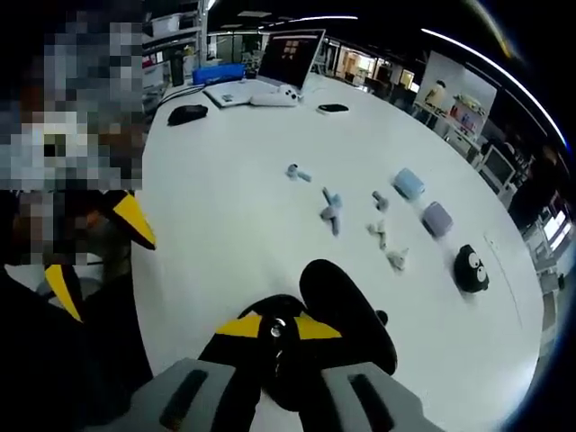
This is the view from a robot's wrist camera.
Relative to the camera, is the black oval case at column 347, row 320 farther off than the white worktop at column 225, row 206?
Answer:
no
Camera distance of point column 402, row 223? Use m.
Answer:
0.219m
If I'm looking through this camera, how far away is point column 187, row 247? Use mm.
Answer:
171mm
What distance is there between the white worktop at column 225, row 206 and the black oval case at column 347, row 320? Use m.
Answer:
0.169m
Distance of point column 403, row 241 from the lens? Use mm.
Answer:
200mm
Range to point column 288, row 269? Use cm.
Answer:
16.9cm
